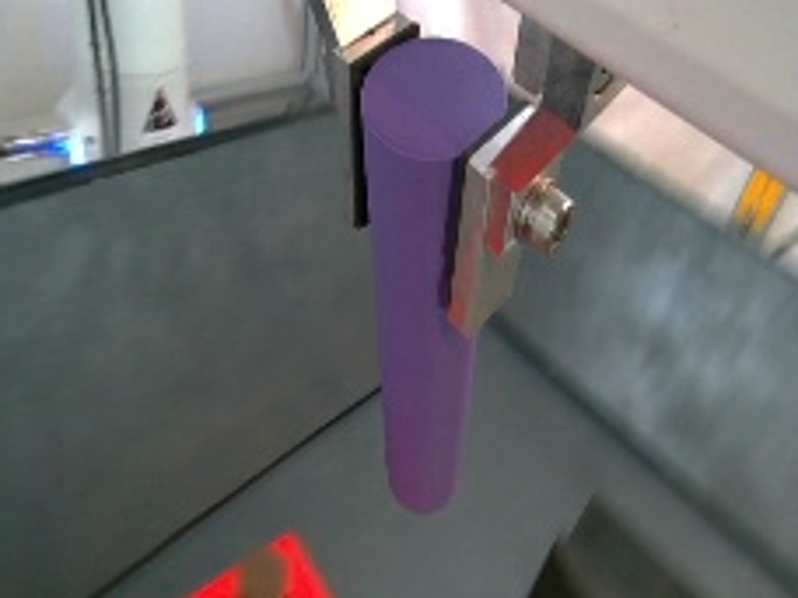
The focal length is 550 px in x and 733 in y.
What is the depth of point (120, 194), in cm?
40.9
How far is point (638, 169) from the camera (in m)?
0.64
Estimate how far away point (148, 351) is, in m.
0.41
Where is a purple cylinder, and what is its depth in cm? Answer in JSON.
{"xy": [425, 103], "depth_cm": 12.0}
